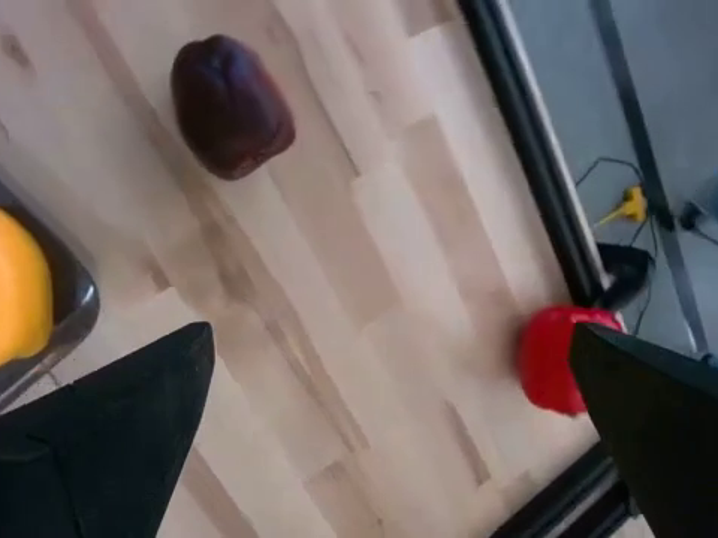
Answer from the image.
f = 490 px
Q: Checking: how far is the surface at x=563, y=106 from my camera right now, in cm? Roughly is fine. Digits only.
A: 143
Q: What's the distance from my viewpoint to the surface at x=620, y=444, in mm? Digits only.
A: 92
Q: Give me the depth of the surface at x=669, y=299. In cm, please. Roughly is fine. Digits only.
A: 167
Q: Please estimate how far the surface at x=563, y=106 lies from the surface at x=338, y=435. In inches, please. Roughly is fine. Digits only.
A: 54
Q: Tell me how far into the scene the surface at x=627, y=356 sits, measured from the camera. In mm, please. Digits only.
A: 88
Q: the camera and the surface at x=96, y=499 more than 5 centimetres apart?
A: Yes
